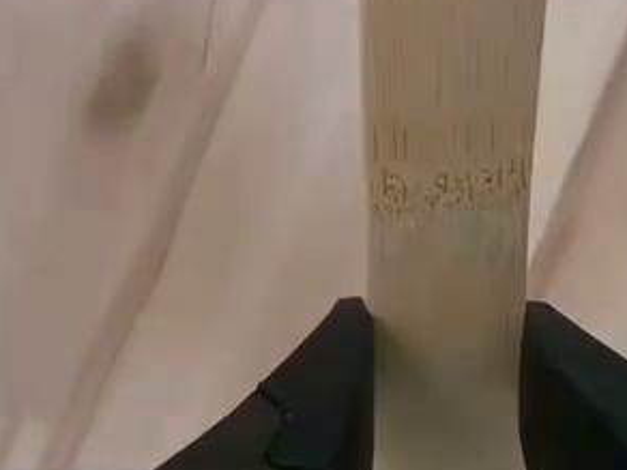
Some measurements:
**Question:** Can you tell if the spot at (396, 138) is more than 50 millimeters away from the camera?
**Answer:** Yes.

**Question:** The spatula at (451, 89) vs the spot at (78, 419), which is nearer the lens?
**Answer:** The spatula at (451, 89).

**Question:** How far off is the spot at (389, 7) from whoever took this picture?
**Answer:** ~83 millimeters.

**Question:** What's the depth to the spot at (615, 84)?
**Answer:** ~253 millimeters.

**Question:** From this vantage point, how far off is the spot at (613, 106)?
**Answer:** ~253 millimeters.

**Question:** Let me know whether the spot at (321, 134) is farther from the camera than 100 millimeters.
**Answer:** Yes.

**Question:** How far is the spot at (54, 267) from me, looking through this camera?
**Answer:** ~226 millimeters.

